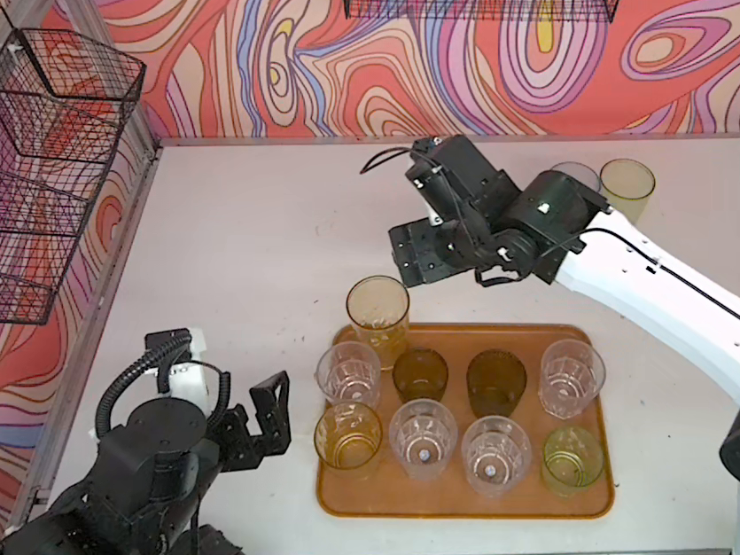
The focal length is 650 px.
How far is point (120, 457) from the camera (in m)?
0.456
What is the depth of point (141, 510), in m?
0.473
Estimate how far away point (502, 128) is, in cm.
126.1
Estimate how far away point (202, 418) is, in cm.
50.4
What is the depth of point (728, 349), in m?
0.470
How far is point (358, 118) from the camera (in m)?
1.237
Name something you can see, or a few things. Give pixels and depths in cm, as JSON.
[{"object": "brown plastic tray", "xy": [490, 440], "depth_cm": 82.3}, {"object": "yellow short plastic glass", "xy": [347, 435], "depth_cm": 87.0}, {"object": "clear faceted glass", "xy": [351, 372], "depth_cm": 91.2}, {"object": "brown tall glass", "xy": [495, 379], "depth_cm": 85.6}, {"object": "yellow tall glass", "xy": [376, 304], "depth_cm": 84.1}, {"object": "brown short glass front", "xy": [417, 372], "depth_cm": 85.8}]
